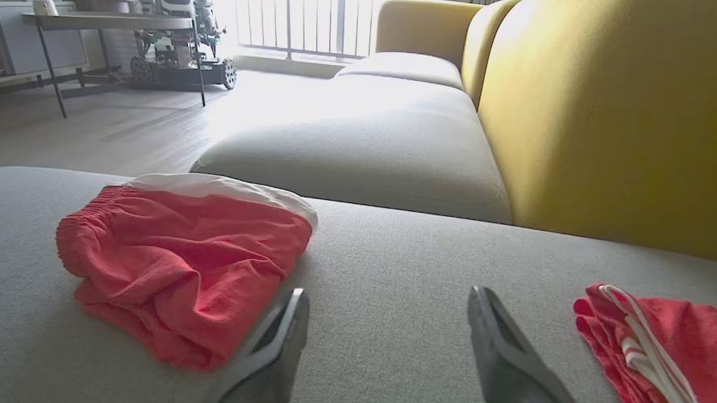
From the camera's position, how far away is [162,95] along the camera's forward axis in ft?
7.947

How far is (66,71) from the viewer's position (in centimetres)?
229.5

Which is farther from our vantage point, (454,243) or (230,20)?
(230,20)

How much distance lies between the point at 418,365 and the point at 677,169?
0.410 meters

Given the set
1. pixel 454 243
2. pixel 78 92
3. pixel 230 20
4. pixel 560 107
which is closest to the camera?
pixel 454 243

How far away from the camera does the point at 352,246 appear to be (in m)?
0.384

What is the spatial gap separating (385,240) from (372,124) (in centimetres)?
51.2

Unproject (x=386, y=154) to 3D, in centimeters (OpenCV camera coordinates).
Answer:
(5.0, -8.1, 70.0)

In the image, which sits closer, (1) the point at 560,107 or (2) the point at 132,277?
(2) the point at 132,277

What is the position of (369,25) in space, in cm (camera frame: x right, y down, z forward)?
(9.5, -138.0, 322.2)

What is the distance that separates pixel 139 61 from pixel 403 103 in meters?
2.116

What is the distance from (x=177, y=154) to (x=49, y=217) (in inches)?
49.68

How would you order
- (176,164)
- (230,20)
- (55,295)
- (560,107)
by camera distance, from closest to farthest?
(55,295) → (560,107) → (176,164) → (230,20)

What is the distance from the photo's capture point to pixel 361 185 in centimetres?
64.7

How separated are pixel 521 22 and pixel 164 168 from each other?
1231mm

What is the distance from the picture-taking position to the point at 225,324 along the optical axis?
23.6 cm

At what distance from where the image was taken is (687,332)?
25.1 centimetres

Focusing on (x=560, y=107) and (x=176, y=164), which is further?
(x=176, y=164)

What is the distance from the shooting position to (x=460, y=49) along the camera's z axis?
7.434ft

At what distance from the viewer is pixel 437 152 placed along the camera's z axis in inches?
28.94

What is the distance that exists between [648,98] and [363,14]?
3.084m

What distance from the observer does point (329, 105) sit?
0.996 m

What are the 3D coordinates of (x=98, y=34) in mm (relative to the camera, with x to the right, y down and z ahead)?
(-1523, -980, 2442)
